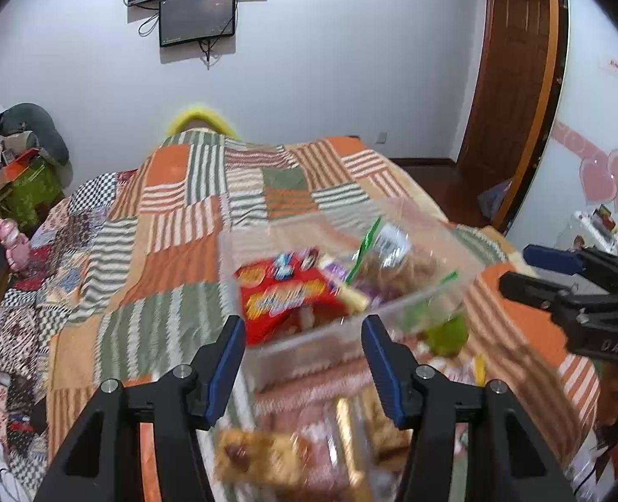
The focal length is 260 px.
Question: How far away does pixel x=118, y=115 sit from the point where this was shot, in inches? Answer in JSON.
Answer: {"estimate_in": 40.8}

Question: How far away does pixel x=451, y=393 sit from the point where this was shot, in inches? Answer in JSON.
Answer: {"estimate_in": 2.5}

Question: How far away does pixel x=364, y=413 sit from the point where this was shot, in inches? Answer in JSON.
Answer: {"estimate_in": 6.7}

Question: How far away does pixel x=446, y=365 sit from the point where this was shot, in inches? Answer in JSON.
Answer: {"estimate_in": 9.0}

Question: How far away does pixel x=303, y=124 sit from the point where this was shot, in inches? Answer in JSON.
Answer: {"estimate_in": 60.4}

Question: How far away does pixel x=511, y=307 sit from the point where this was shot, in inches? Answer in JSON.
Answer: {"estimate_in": 10.7}

